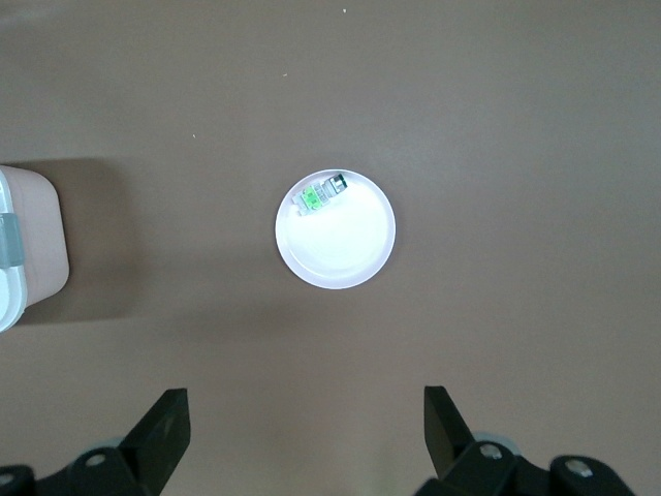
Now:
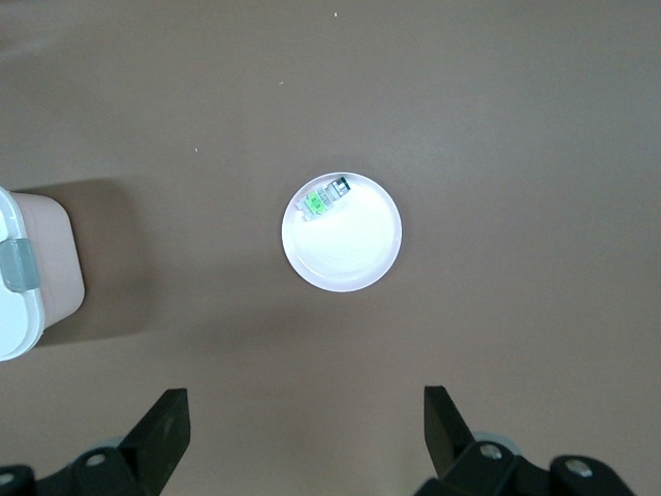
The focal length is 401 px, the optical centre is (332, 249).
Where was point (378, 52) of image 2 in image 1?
[384, 52]
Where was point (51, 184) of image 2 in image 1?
[41, 159]
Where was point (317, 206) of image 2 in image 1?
[313, 201]
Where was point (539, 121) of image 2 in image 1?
[537, 133]
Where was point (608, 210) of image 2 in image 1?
[597, 225]
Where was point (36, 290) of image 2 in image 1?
[20, 268]
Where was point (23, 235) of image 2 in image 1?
[9, 209]
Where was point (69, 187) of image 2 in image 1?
[60, 164]
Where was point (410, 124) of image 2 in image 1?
[411, 126]
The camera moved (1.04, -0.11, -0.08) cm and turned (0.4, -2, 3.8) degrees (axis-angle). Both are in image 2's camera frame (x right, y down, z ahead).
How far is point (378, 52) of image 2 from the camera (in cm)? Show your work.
Match in image 1: (384, 52)
Lens distortion: small
Without the rotation = (384, 52) rotated by (-0.4, 2, -3.8) degrees = (385, 51)
Shift in x = 385 - 378 = 7 px, too small to triangulate
Estimated depth ≈ 59.7 cm
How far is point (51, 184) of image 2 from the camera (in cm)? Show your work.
Match in image 1: (41, 159)
Lens distortion: small
Without the rotation = (41, 159) rotated by (-0.4, 2, -3.8) degrees = (57, 183)
Shift in x = 57 - 51 = 6 px, too small to triangulate
Estimated depth ≈ 63.3 cm
